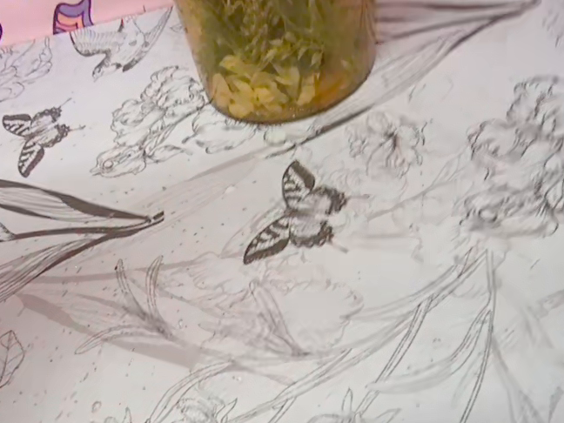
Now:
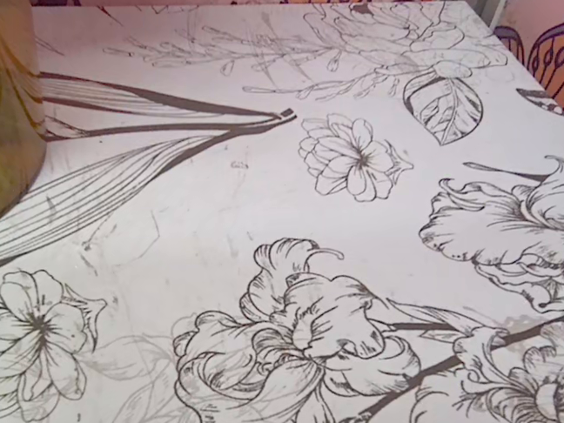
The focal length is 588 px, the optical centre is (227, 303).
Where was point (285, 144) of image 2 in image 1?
[533, 21]
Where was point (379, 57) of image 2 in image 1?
out of view
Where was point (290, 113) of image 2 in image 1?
[536, 0]
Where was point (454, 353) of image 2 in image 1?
out of view
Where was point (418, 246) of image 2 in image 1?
out of view
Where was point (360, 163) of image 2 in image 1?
out of view
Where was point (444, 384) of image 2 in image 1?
out of view
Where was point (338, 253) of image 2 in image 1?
out of view
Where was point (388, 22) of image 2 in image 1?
out of view
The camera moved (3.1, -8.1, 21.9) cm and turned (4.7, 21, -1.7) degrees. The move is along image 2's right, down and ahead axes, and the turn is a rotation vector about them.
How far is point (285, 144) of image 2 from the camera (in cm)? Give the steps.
Match in image 1: (533, 21)
Lens distortion: small, but non-square pixels can throw off triangulation
Depth ≈ 29.8 cm
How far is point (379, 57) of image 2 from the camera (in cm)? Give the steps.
Match in image 1: out of view, so can't triangulate
Depth ≈ 35.8 cm
